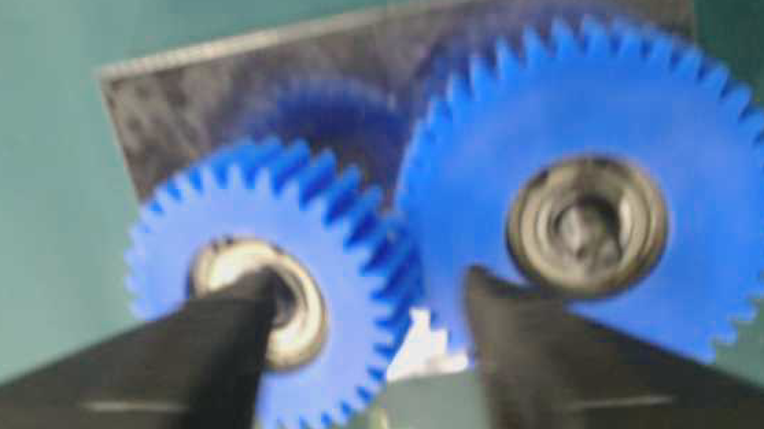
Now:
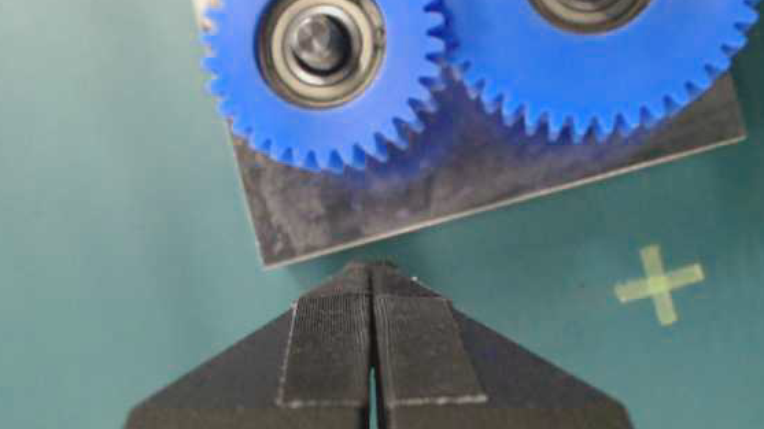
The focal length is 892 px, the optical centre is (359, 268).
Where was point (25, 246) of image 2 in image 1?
out of view
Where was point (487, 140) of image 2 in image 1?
hidden
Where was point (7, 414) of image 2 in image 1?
out of view
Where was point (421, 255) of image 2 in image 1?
hidden
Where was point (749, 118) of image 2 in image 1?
hidden
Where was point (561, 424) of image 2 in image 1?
on the gripper
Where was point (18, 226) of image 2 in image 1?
out of view
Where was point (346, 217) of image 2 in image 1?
hidden
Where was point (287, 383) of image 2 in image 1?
on the gripper
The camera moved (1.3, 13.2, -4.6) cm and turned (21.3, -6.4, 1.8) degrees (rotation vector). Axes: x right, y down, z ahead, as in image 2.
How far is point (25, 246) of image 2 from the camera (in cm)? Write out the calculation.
Same point in image 1: out of view, so can't triangulate
Depth ≈ 31.5 cm
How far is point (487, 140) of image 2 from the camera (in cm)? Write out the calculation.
Same point in image 1: hidden, so can't triangulate
Depth ≈ 26.2 cm
